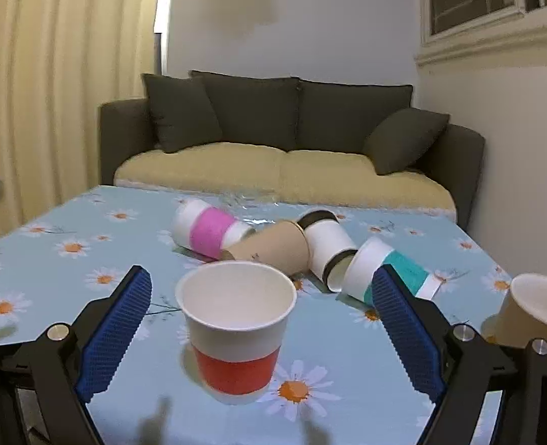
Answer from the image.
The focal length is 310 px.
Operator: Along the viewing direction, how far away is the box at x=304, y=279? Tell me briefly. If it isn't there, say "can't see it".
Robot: can't see it
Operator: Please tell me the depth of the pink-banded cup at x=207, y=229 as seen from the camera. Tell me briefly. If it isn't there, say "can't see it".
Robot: The pink-banded cup at x=207, y=229 lies at roughly 14.6 inches from the camera.
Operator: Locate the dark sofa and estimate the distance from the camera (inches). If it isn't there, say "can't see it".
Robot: x=288, y=136, 52.5 inches
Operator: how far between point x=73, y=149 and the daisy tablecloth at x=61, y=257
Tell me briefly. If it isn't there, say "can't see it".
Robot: The distance separating point x=73, y=149 and the daisy tablecloth at x=61, y=257 is roughly 34.9 inches.
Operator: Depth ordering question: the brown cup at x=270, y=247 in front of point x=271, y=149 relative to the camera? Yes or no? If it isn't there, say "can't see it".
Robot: Yes
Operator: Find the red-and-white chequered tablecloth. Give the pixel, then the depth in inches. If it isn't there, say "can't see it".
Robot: can't see it
